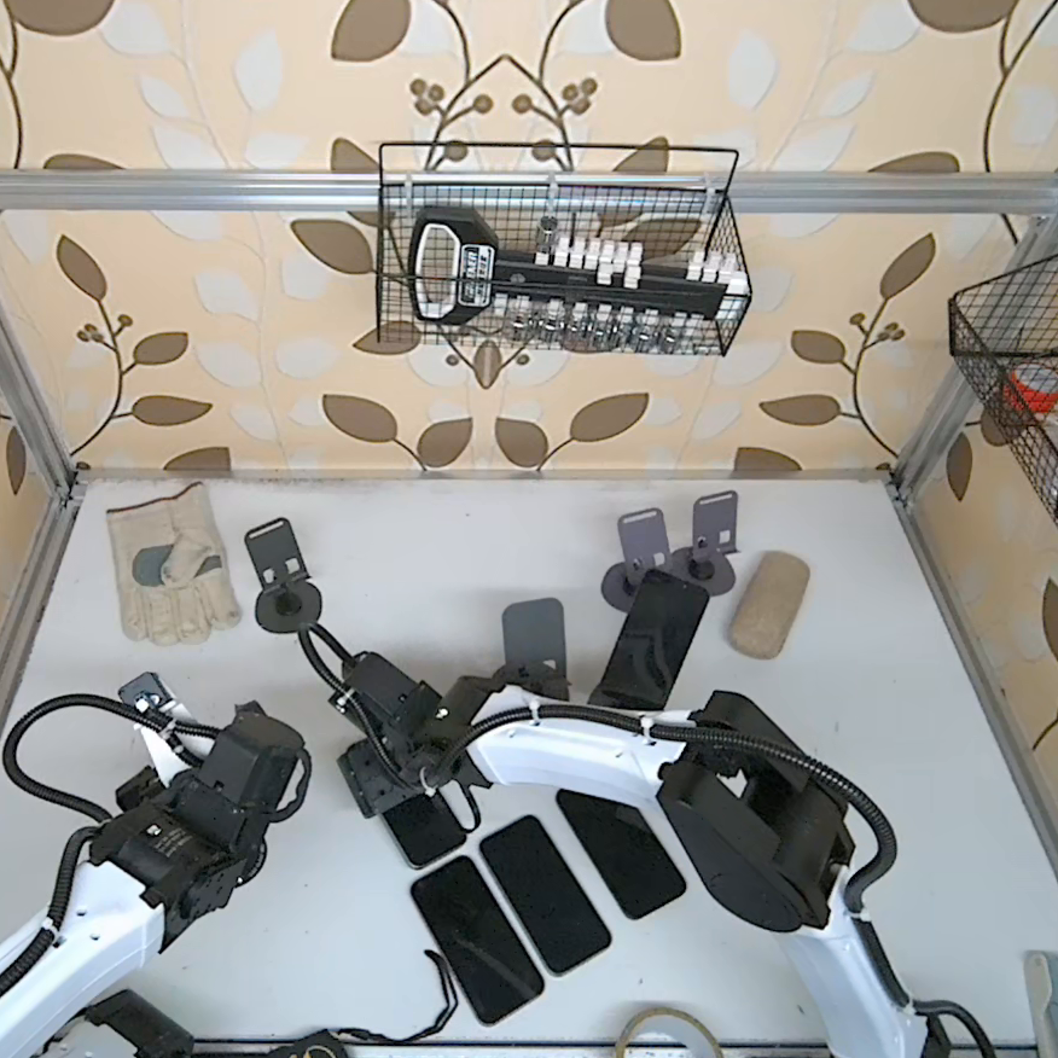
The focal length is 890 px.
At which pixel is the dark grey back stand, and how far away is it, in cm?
(289, 600), 109.7 cm
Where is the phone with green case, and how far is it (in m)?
(523, 858), 0.889 m
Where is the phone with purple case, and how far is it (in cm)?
(477, 942), 104.8 cm
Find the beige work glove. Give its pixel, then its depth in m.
(168, 554), 1.127 m
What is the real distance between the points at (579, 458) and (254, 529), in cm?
47.9
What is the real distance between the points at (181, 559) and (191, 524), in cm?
6.7
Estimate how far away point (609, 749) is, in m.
0.586
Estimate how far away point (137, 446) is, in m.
1.234
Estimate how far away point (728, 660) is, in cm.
103.9
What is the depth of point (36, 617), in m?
1.097
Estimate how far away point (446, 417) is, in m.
1.194
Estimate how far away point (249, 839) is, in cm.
64.9
